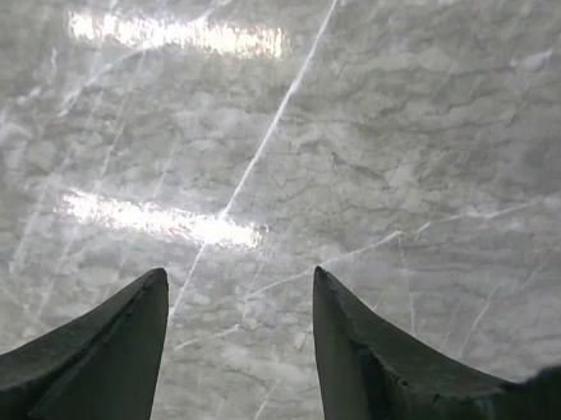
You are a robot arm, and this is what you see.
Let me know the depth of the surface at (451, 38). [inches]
Roughly 9.3 inches from the viewpoint.
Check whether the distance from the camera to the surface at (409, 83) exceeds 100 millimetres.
Yes.
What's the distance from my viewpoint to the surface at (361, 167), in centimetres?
About 25.7 centimetres.
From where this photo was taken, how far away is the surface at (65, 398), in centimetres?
That's 7.0 centimetres.
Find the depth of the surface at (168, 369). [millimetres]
Depth: 307 millimetres.
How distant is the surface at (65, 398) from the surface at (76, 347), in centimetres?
1.6 centimetres
